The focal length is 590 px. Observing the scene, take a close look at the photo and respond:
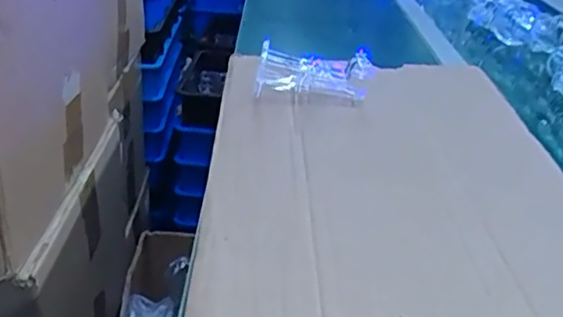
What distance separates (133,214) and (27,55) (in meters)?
0.662

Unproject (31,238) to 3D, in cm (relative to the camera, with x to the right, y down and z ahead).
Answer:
(-25.6, 8.2, 60.1)

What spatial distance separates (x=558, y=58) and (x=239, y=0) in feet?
3.298

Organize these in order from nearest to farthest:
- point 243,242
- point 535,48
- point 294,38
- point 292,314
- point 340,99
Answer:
point 292,314, point 243,242, point 340,99, point 535,48, point 294,38

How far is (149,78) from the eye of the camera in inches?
52.53

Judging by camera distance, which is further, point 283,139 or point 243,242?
point 283,139

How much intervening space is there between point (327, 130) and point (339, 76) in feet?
0.270

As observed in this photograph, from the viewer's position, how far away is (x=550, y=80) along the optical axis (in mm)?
847

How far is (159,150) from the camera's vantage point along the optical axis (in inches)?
55.21

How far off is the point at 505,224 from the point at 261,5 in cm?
72.6

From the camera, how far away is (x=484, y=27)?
1056mm

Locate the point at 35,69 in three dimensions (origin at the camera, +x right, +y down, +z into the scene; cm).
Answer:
(-24.5, -8.9, 58.4)

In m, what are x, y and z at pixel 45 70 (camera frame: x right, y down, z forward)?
(-0.244, -0.091, 0.605)

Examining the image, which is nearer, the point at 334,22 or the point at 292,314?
the point at 292,314

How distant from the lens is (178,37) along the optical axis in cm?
168.3

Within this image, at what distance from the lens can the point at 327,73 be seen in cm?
69.6

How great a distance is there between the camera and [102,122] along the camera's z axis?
841 millimetres

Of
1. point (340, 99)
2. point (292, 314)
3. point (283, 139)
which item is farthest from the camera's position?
point (340, 99)

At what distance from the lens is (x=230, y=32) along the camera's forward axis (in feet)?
5.282

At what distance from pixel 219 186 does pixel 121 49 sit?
24.44 inches

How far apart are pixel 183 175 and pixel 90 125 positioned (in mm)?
496

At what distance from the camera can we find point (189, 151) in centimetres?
122.0
